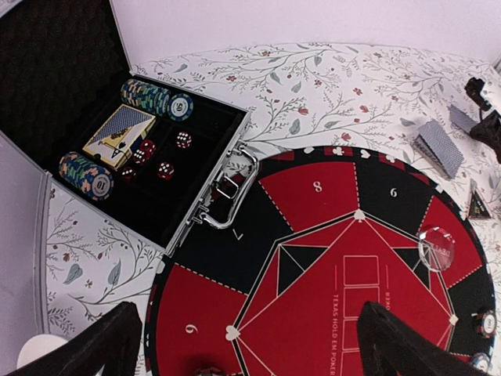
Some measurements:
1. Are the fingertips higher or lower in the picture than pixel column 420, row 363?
higher
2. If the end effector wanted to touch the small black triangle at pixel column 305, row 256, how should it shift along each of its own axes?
right 2.5 inches, down 4.3 inches and forward 6.4 inches
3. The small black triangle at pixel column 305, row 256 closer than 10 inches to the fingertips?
yes
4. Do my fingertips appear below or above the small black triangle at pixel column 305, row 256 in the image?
below
